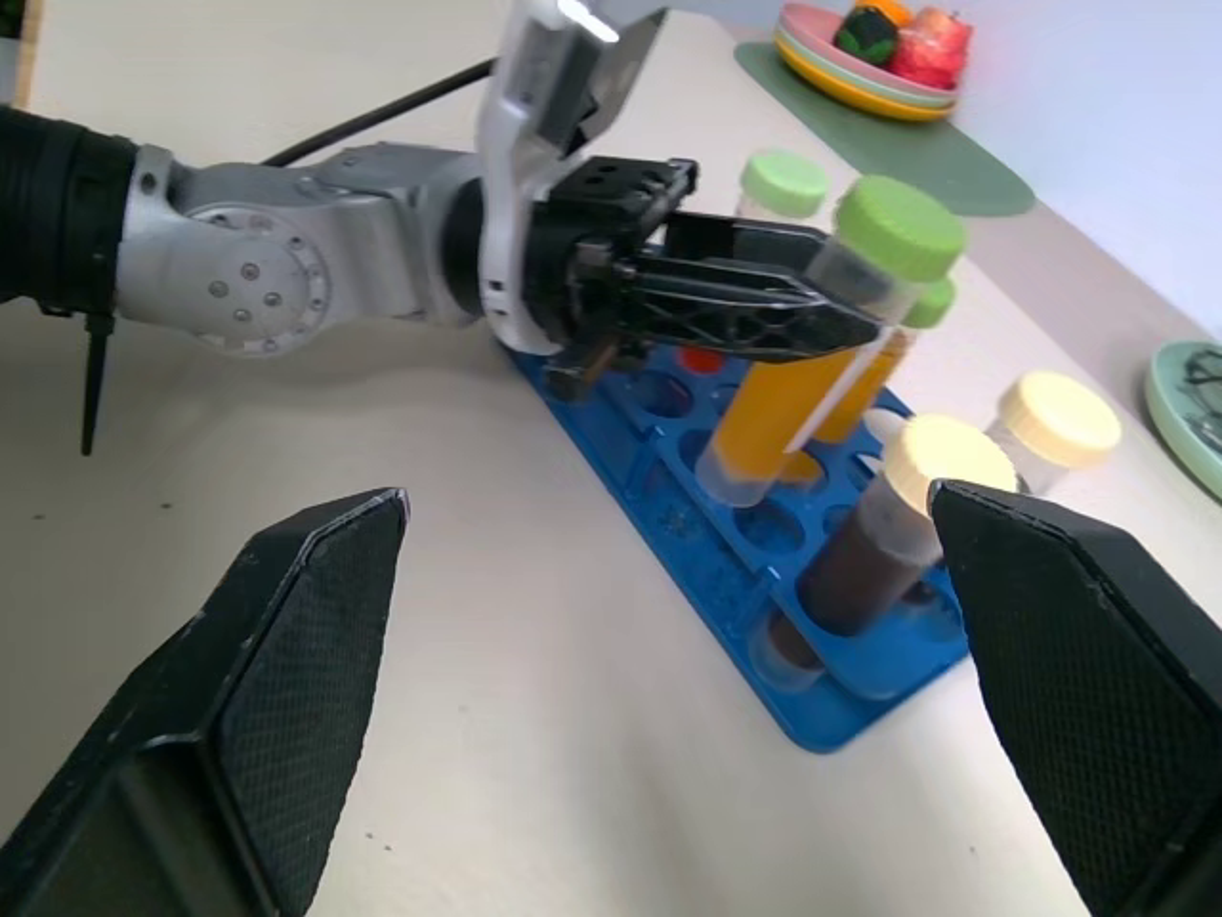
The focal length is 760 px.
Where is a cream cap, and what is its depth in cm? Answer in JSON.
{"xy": [936, 447], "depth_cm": 20.6}
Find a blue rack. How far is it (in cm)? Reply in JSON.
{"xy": [646, 421], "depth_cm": 29.2}
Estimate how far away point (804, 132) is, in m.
0.660
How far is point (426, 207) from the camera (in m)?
0.250
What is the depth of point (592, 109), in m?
0.218
